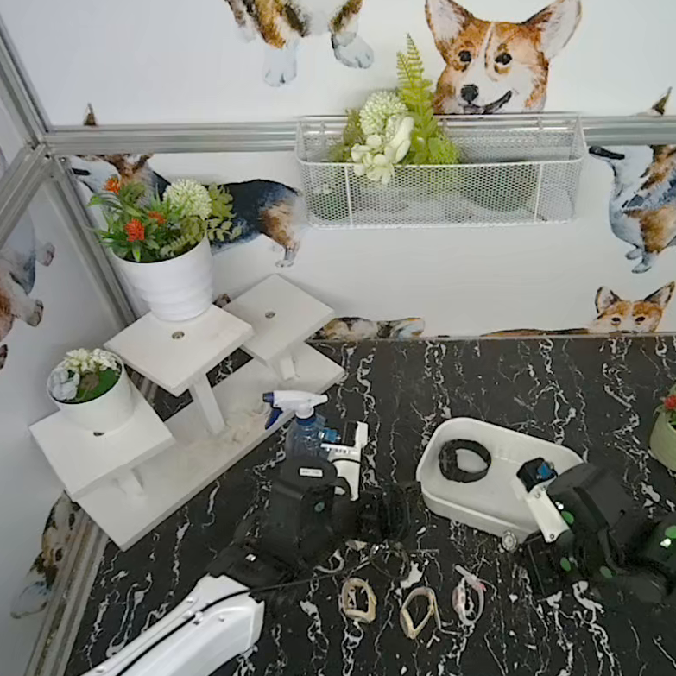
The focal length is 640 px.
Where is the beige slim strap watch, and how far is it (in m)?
(413, 629), 0.859 m
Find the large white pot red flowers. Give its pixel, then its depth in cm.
(161, 242), 85.3 cm
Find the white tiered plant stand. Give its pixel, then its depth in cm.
(213, 369), 91.3 cm
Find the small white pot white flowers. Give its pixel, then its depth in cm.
(91, 388), 85.9 cm
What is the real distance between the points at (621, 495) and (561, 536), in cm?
11.6
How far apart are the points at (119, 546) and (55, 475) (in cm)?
15.6
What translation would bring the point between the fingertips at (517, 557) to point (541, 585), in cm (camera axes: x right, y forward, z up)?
1.1, -11.1, -0.4
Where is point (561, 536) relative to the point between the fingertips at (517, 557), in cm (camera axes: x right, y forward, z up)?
3.5, -9.9, 4.8
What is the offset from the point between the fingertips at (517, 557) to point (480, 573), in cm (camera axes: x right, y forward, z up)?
-3.8, 11.2, -5.2
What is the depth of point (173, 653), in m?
0.51
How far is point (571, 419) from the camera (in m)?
1.12
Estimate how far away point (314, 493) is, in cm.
63.6
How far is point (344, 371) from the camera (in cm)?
119.5
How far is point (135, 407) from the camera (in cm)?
93.2
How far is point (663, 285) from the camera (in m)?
1.20
